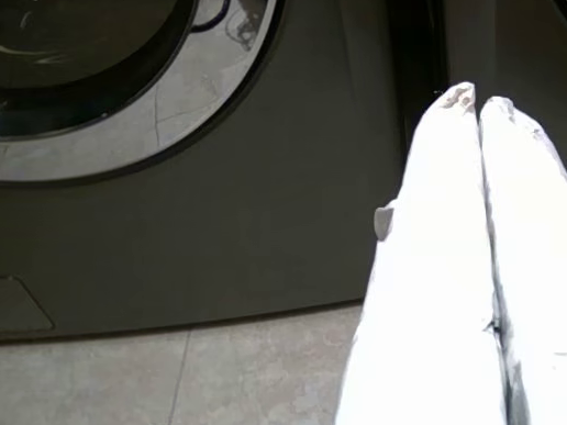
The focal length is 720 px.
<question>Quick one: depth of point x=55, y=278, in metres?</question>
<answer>Approx. 0.913 meters</answer>
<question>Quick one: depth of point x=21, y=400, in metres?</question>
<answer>Approx. 0.987 meters</answer>
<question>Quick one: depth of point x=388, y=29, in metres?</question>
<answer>Approx. 0.661 meters</answer>
